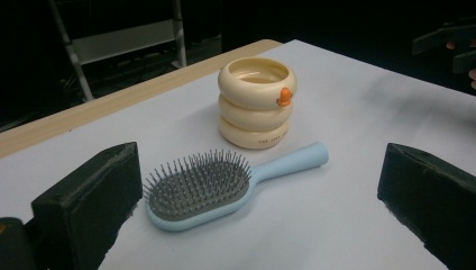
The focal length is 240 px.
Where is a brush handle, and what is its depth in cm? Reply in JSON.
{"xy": [310, 156], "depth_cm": 30.7}
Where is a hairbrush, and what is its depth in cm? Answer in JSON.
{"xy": [199, 189], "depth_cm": 25.7}
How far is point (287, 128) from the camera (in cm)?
35.2
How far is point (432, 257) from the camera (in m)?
0.242
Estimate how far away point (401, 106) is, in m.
0.452
